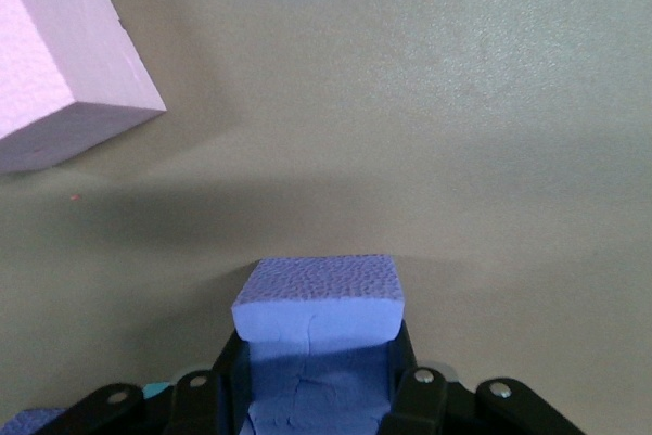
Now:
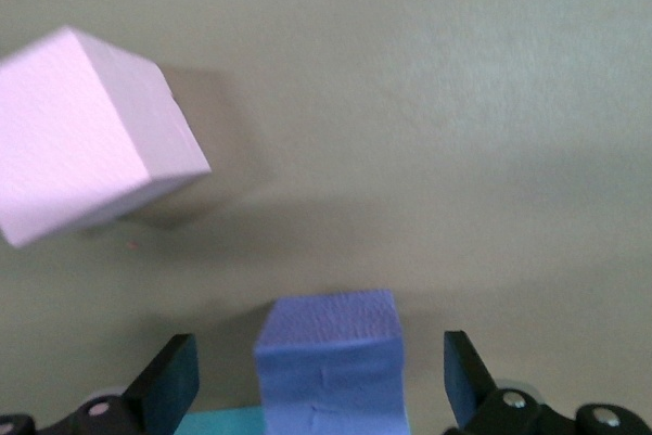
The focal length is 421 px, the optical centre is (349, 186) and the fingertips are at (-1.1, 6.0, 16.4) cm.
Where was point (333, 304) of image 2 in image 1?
[325, 265]
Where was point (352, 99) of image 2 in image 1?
[330, 32]
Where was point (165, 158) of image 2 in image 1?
[101, 84]
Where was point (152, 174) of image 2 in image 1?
[78, 96]
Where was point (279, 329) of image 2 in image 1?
[262, 287]
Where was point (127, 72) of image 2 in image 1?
out of view
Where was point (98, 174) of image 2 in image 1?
[9, 94]
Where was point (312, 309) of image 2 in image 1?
[301, 269]
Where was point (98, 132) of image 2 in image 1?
[4, 39]
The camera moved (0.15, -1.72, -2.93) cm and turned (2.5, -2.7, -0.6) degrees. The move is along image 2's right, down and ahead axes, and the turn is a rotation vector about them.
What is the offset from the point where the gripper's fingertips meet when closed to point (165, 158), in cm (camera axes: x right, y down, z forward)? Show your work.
Same point in image 1: (101, 84)
Lens distortion: small
Without the rotation = (101, 84) rotated by (-2.5, 2.7, 0.6) degrees = (130, 103)
Disparity in y = 103 - 158 = -55 px
Pixels from centre = 103 - 186 = -83 px
Depth = (focal length × move down - pixels from centre × move ahead) / disparity = (421 × (-1.72) - (-83) × (-2.93)) / (-55) = (-724.12 - 243.19) / (-55) = -967.31 / (-55) = 17.6 cm
Right of the camera = (x - centre x) × depth / focal length = (165 - 349) × 17.6 / 421 = -7.7 cm
Down from the camera = (y - centre y) × depth / focal length = (158 - 186) × 17.6 / 421 = -1.2 cm
From the fingertips = (right, down, depth) - fingertips = (-7.7, -1.2, 17.6) - (-1.1, 6.0, 16.4) = (-6.6, -7.2, 1.2) cm
Would closing now pinch that exact spot? no
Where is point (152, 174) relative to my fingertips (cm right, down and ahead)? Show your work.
Same point in image 1: (78, 96)
Lens distortion: small
Without the rotation = (78, 96) rotated by (-2.5, 2.7, 0.6) degrees = (108, 115)
Disparity in y = 115 - 174 = -59 px
Pixels from centre = 115 - 186 = -71 px
Depth = (focal length × move down - pixels from centre × move ahead) / disparity = (421 × (-1.72) - (-71) × (-2.93)) / (-59) = (-724.12 - 208.03) / (-59) = -932.15 / (-59) = 15.8 cm
Right of the camera = (x - centre x) × depth / focal length = (152 - 349) × 15.8 / 421 = -7.4 cm
Down from the camera = (y - centre y) × depth / focal length = (174 - 186) × 15.8 / 421 = -0.5 cm
From the fingertips = (right, down, depth) - fingertips = (-7.4, -0.5, 15.8) - (-1.1, 6.0, 16.4) = (-6.3, -6.5, -0.6) cm
Would closing now pinch that exact spot? no
